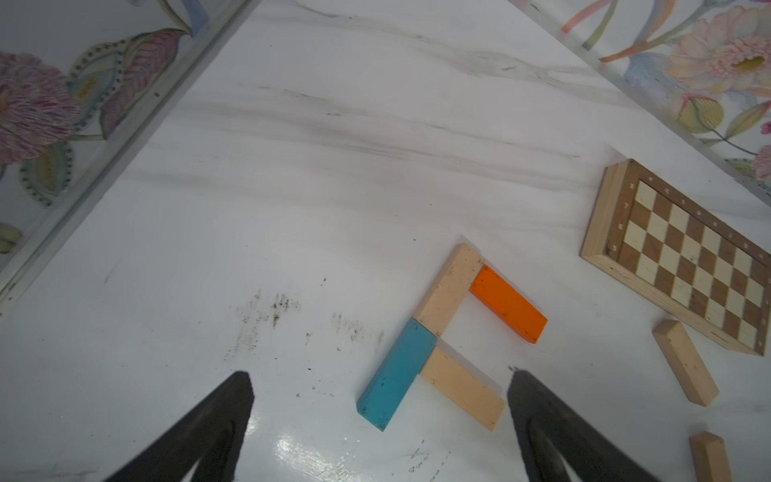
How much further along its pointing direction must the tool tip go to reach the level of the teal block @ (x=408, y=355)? About 11.3cm
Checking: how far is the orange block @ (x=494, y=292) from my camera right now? About 27.6cm
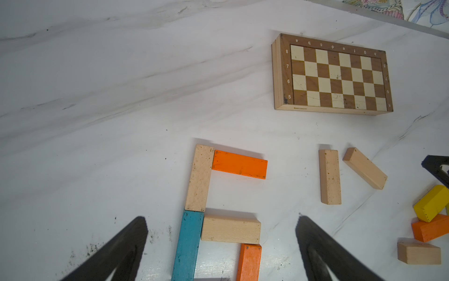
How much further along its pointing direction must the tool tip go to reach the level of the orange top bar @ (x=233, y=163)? About 13.9cm
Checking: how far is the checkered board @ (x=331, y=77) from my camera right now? About 28.6cm
